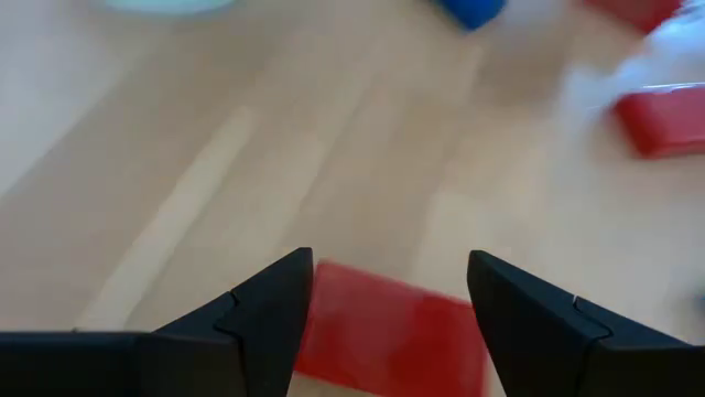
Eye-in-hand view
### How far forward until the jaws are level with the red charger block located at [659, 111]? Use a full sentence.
The remaining forward travel before the fingers are even with the red charger block located at [659, 111] is 86 mm.

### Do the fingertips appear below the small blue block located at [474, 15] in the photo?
Yes.

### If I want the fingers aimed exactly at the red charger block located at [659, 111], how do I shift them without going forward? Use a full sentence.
Before approaching the red charger block located at [659, 111], the arm must first move 142 mm right and 38 mm up.

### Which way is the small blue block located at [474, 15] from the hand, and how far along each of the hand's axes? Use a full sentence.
The arm brings its fingertips to the small blue block located at [474, 15] by translating the gripper 53 mm right, 84 mm up and 115 mm forward.

